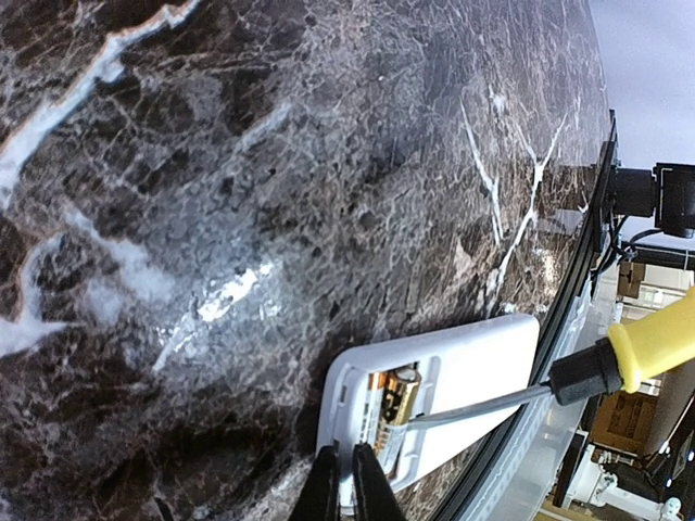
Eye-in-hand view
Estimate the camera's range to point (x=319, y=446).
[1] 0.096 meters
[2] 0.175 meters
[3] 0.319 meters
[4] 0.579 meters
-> [1]
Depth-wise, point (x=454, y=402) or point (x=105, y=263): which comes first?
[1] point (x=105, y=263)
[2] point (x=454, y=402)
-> [1]
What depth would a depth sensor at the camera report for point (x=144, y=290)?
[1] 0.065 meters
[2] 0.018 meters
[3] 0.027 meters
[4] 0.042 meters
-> [1]
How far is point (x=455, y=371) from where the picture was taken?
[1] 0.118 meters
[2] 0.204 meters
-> [1]
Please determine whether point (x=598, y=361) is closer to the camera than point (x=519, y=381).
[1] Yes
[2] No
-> [1]
